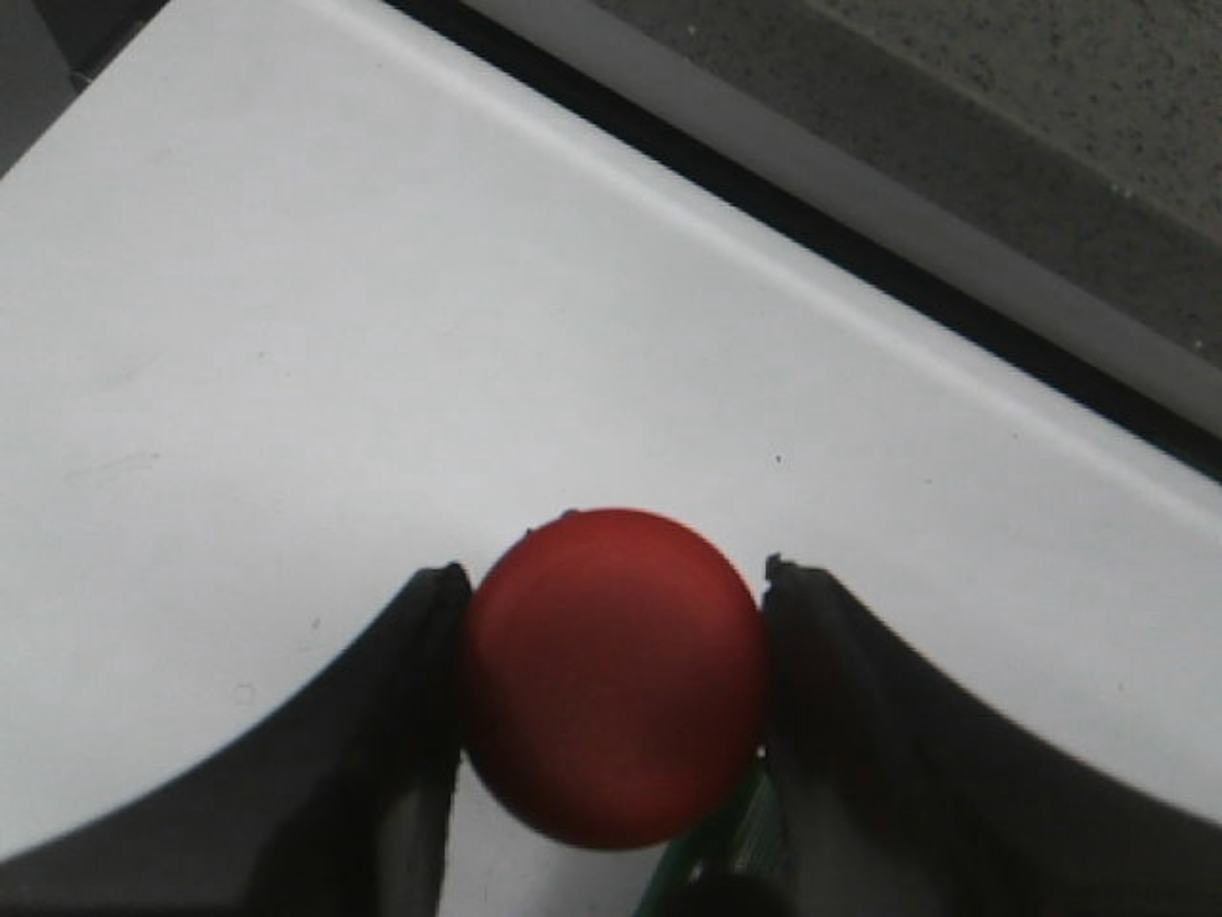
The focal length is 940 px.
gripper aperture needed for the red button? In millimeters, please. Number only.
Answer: 33
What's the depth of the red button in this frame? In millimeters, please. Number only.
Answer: 101
